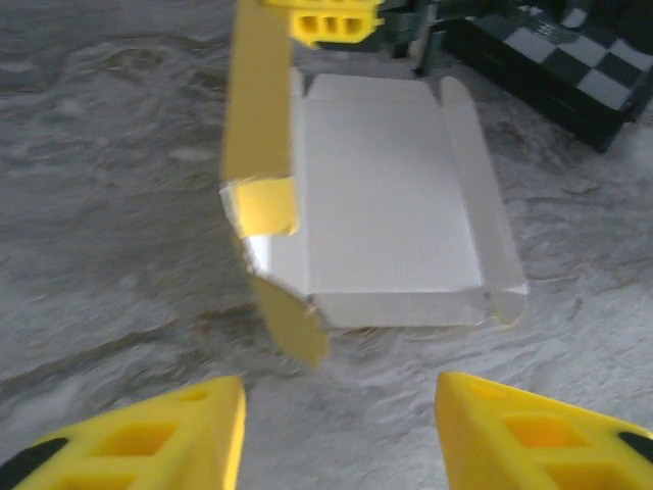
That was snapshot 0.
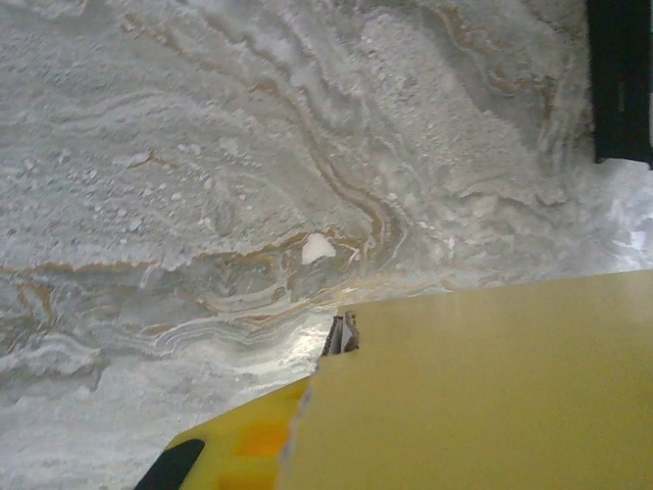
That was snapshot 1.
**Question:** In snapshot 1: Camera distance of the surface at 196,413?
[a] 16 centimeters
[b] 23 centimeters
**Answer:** b

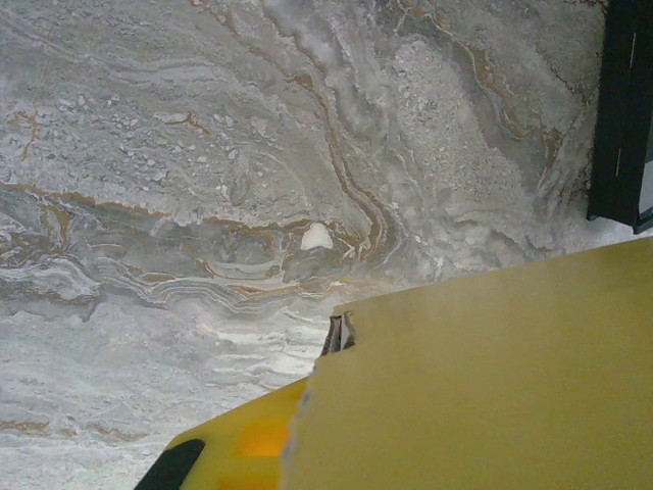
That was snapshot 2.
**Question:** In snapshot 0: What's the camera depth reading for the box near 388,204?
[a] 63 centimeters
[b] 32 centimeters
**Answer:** b

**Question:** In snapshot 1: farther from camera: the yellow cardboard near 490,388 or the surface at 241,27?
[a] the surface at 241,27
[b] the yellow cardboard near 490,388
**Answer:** a

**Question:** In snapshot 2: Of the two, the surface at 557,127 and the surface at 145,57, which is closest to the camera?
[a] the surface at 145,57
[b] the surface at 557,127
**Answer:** a

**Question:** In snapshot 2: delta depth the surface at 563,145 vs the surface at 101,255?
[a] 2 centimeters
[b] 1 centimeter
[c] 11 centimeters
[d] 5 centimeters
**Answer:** c

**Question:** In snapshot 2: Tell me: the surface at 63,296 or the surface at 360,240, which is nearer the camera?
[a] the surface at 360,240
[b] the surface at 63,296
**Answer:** b

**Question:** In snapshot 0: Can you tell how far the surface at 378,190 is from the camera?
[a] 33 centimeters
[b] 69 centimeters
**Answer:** a

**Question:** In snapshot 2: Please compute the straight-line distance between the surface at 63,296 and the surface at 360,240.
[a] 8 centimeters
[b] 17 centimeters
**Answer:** b

